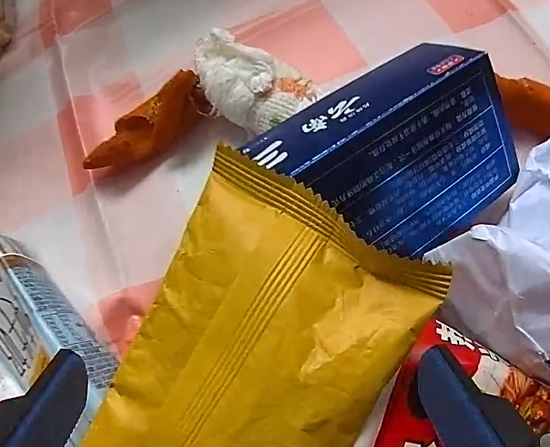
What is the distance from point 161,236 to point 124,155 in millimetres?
43

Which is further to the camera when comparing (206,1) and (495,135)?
(206,1)

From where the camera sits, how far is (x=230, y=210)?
124 mm

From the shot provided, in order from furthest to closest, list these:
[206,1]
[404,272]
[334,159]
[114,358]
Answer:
[206,1], [114,358], [334,159], [404,272]

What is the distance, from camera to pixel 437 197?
145 mm

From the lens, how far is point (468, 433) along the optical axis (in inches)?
3.15

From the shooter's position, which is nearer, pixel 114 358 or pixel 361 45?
pixel 114 358

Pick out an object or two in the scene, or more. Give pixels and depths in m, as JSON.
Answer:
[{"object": "milk carton", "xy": [24, 320], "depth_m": 0.156}, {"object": "yellow snack bag", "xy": [262, 378], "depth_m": 0.105}, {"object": "blue box", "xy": [399, 161], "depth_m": 0.138}, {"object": "tissue wad", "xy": [241, 82], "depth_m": 0.186}]

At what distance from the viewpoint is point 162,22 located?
23.6 cm

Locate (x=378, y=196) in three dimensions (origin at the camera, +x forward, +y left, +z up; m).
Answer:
(0.139, -0.033, 0.009)

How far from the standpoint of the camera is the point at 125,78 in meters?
0.23

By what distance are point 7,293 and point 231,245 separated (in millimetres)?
111

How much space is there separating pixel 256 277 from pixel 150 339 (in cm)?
3.9

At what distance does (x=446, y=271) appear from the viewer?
0.10m

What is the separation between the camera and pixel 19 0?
269 millimetres

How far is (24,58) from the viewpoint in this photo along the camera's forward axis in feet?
0.81

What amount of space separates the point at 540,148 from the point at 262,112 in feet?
0.37

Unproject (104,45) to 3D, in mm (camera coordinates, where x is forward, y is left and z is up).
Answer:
(235, 100, 107)
